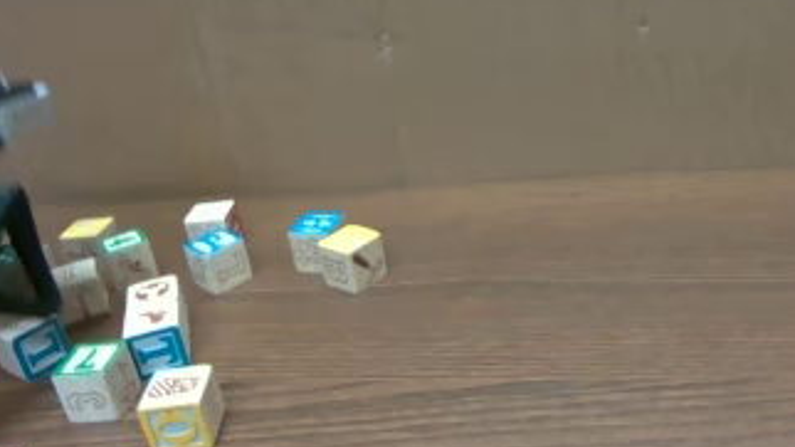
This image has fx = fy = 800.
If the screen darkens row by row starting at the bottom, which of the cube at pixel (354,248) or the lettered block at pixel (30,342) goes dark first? the lettered block
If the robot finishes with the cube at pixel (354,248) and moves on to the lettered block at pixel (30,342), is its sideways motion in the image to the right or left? left
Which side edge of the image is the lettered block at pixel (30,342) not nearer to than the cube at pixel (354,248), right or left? right
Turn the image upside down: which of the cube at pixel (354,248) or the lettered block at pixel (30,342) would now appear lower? the cube
